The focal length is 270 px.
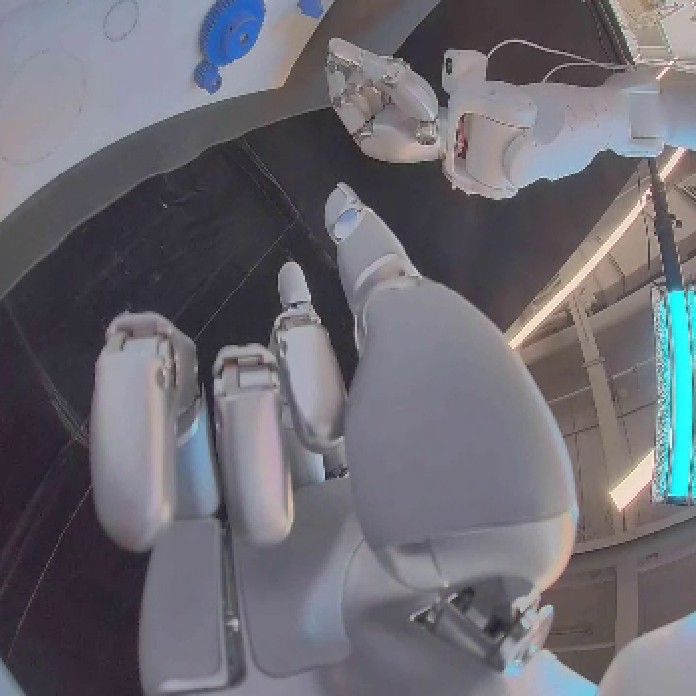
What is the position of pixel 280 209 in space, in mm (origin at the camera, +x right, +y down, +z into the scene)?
(-256, -408, 924)

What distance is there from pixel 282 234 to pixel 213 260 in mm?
274

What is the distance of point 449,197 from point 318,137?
53.8 centimetres

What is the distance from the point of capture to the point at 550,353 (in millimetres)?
2453

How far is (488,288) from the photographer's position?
1.17 metres

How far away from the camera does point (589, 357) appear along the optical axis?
5.863 feet

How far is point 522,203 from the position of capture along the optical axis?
0.93 meters

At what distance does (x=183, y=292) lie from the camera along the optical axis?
67.6 cm

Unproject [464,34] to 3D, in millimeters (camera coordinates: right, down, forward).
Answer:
(283, -627, 438)

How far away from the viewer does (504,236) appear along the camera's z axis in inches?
40.18

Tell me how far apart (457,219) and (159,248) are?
1.07 meters

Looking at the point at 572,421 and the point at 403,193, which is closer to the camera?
the point at 403,193

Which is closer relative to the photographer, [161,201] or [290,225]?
[161,201]

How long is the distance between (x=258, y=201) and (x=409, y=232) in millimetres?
603

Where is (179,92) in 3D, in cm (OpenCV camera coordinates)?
(-15.4, -17.3, 16.5)

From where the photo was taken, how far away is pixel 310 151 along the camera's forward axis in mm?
844

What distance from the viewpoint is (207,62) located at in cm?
15.8

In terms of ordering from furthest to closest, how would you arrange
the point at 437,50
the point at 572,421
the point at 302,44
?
the point at 572,421 → the point at 437,50 → the point at 302,44

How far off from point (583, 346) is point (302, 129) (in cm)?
263.2

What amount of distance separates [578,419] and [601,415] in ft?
1.42

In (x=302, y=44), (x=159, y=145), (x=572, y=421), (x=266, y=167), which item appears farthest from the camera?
(x=572, y=421)

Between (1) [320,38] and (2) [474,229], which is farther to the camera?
(2) [474,229]

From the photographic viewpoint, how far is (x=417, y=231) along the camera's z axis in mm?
1037
